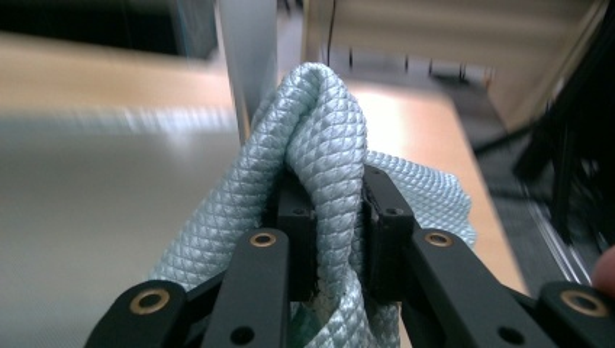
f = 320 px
Q: Okay, how far behind the folded pale blue cloth at (319, 145) does the spot at pixel (45, 134) sit? Tell me briefly.
A: Around 24.5 centimetres, I think.
Q: Kindly provide the distance between the spot at pixel (538, 167) and the folded pale blue cloth at (319, 145). Tell me briefly.
A: Roughly 156.1 centimetres in a straight line.
Q: How far away from the viewer does the spot at pixel (411, 113) sit? Tell me briefly.
A: Roughly 41.8 centimetres from the viewpoint.
Q: Camera-to-spot at pixel (286, 31) range? Tell me briefly.
A: Estimated at 284.1 centimetres.
Q: Is the spot at pixel (451, 163) or is the spot at pixel (538, 167) the farther one from the camera? Tell me briefly.
A: The spot at pixel (538, 167), it's more distant.
Q: what depth is the spot at pixel (266, 158) at
Tell me briefly.
A: The camera is 9.6 centimetres from the spot at pixel (266, 158).
Q: I need to know if the spot at pixel (611, 218) is closer than 300 centimetres to the camera. Answer yes or no.
A: Yes.
